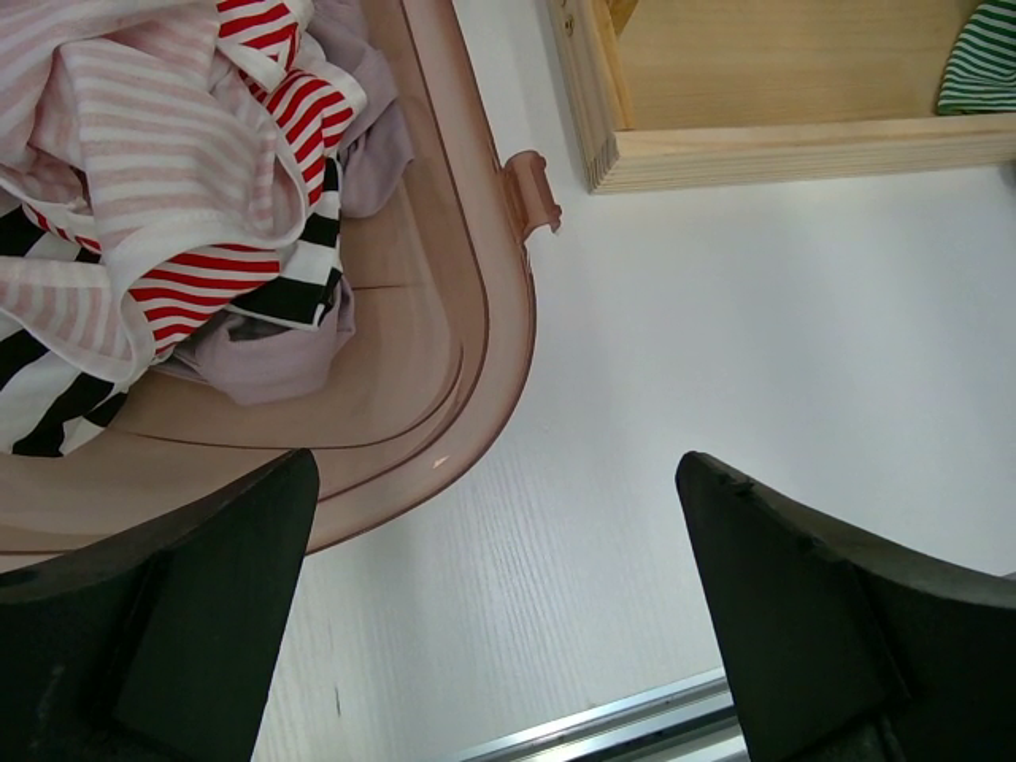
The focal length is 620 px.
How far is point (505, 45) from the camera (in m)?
0.425
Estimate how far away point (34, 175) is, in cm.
23.2
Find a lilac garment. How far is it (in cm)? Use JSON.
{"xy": [256, 361], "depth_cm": 28.9}
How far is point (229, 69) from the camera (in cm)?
26.3
